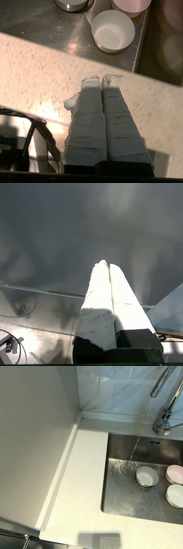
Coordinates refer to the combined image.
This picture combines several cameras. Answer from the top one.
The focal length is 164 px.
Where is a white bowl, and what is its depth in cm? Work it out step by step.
Position in the image: (113, 30)
Endpoints: (92, 36), (134, 25)
Span in the image = sqrt((134 - 92)^2 + (36 - 25)^2) = 43 px
Real span: about 12.5 cm
Depth = focal length * real span / span in the image = 164 * 12.5 / 43 = 47.7 cm
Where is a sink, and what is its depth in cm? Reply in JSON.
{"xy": [42, 28], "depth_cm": 49.4}
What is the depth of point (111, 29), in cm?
49.8
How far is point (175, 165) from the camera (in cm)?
21.8
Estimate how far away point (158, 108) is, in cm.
23.3
